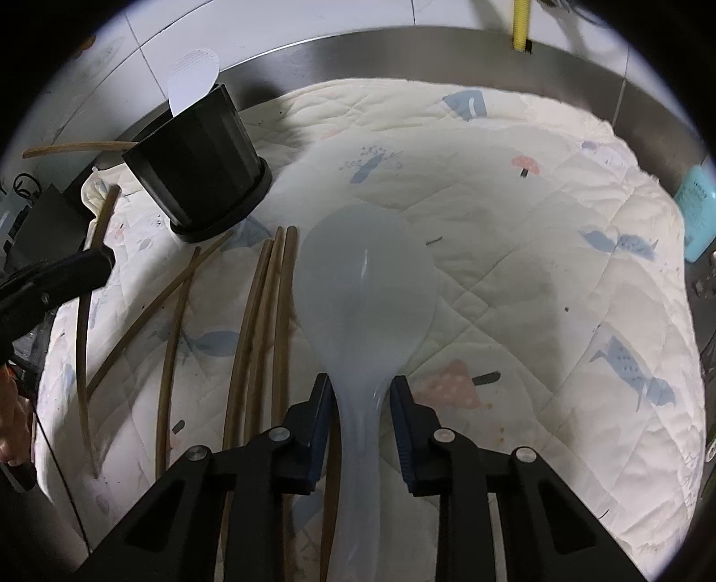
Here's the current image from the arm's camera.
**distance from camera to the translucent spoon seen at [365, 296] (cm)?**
15.3

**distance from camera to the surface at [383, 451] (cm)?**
11.4

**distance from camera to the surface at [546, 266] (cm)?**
14.2

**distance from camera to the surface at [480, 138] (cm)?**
20.8

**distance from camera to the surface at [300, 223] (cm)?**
19.4

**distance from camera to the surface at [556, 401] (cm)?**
10.7

